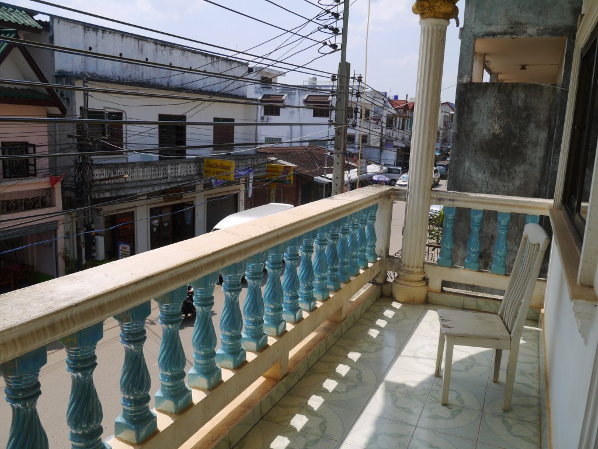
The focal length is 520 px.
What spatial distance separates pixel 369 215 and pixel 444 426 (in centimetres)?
173

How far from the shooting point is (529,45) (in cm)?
725

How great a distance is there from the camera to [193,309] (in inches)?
385

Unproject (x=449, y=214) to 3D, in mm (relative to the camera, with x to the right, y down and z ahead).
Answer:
(1121, -72, 3898)

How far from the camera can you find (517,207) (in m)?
3.64

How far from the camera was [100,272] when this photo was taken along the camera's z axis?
142 centimetres

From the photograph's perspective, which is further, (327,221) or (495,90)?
(495,90)

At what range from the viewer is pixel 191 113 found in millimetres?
16891

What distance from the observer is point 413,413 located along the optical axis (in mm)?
2463

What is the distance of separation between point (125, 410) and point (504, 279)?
3025 mm

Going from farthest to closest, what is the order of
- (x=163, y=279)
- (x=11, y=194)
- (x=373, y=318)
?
(x=11, y=194), (x=373, y=318), (x=163, y=279)

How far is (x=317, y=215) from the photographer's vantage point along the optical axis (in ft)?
8.56

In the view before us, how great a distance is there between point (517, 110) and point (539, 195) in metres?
1.14

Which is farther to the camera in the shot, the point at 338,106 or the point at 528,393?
the point at 338,106

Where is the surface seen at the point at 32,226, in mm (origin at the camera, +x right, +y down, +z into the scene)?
(-5752, 44, 11305)

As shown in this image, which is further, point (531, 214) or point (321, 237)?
point (531, 214)

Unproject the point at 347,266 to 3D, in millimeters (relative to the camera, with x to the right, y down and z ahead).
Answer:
(305, 265, 3312)

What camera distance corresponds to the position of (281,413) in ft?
7.92

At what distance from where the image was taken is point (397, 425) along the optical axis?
7.75 ft

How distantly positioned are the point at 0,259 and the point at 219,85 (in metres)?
8.59

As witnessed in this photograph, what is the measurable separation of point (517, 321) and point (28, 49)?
13239mm

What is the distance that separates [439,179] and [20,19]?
28.7 m

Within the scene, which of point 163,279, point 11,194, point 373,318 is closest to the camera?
point 163,279
